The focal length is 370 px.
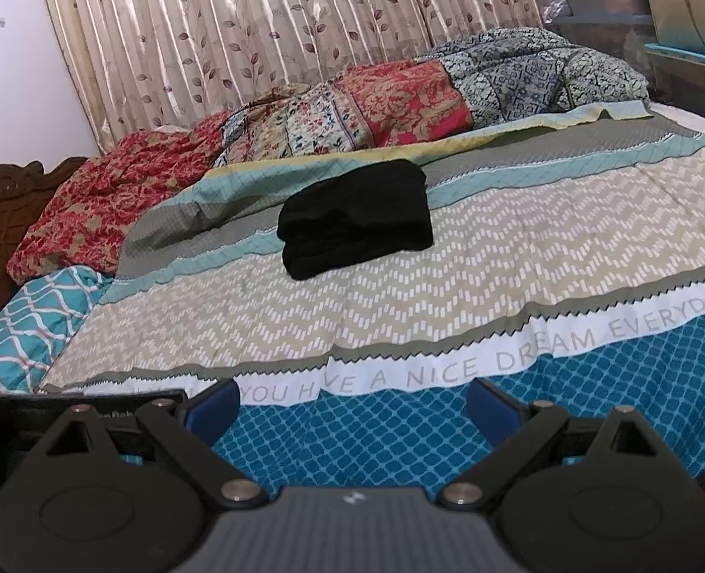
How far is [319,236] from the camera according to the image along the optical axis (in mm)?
509

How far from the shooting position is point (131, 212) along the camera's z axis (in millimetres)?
935

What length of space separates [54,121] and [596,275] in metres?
1.83

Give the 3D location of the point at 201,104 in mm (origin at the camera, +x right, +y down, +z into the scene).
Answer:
(-619, -749, 1328)

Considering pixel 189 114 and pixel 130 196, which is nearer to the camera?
pixel 130 196

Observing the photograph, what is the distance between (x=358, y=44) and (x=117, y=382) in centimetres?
136.4

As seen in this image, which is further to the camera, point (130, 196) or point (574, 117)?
point (130, 196)

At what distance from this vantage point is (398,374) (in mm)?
313

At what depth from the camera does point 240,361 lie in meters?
0.41

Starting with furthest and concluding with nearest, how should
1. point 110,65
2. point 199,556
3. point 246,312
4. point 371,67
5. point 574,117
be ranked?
point 110,65 > point 371,67 > point 574,117 > point 246,312 > point 199,556

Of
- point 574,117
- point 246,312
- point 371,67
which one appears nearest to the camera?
point 246,312

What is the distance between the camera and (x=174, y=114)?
134.2 cm

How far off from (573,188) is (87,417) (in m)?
0.56

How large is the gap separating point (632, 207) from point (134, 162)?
1341 millimetres

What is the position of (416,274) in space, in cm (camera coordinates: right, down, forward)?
(7.5, -1.5, 43.6)

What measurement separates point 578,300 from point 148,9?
177.6 centimetres

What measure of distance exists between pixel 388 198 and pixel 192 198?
58.2cm

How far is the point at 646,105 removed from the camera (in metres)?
0.58

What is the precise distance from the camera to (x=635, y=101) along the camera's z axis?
23.25 inches

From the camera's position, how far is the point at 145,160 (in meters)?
1.08

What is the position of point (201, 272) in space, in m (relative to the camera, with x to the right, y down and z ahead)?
(-0.290, -0.028, 0.679)

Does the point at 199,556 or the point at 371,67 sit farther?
the point at 371,67

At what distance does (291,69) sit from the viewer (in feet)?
4.12
